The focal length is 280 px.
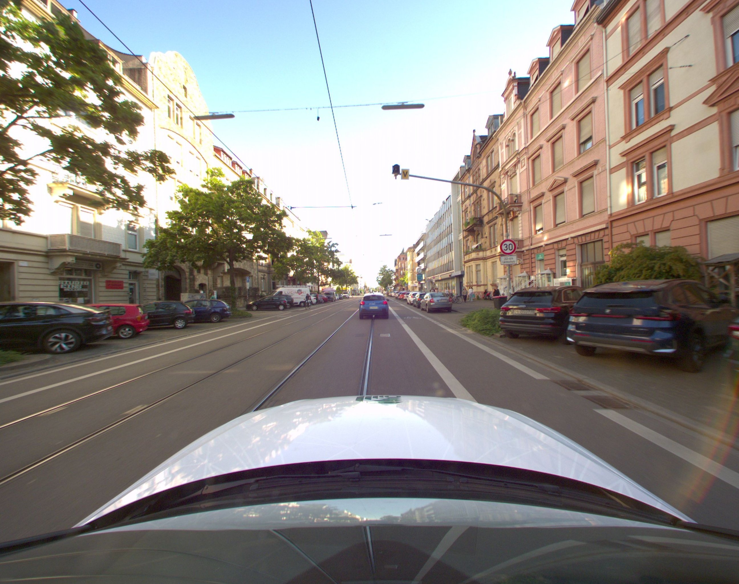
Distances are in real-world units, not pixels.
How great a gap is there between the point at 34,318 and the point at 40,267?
31.2ft

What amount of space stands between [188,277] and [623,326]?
30115mm

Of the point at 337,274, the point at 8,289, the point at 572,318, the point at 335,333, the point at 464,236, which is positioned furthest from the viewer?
the point at 337,274

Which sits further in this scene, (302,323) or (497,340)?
(302,323)

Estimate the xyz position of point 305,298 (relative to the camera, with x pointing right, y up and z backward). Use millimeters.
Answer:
(-8529, -1009, -34217)

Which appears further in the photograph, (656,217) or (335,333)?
(656,217)

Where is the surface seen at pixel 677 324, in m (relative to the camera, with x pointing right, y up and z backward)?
(5.14, -0.58, -4.70)

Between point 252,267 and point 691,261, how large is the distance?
37.9m

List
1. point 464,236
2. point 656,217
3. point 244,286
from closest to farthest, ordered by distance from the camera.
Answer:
point 656,217, point 244,286, point 464,236

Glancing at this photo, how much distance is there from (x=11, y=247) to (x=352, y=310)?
19217 mm

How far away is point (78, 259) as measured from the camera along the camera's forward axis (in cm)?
1622

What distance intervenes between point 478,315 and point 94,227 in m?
23.1

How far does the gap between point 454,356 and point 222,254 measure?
18994 mm

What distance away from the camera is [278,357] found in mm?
6891

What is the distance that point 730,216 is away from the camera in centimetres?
986

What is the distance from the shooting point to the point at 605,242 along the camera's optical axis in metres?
15.0

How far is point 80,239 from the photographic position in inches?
608

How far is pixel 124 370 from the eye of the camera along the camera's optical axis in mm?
6218

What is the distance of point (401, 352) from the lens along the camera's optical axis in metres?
6.90

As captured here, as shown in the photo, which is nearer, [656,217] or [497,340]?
[497,340]

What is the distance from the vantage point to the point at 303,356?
6.79 meters

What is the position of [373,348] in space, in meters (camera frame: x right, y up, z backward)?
(-0.02, -1.55, -7.53)

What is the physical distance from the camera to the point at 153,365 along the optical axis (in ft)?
21.3
